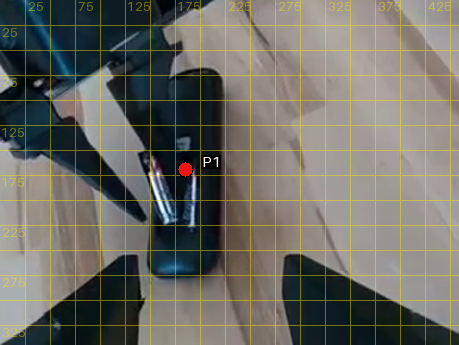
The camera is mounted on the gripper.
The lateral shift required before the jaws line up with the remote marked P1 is 0.3cm to the left.
